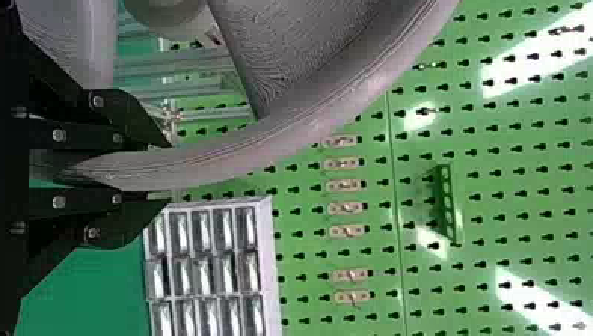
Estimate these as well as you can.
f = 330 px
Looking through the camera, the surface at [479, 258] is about 70.2 cm away.
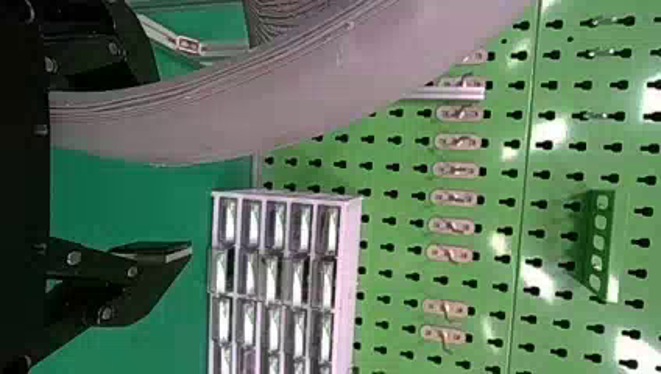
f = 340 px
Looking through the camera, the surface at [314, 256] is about 49.8 cm away.
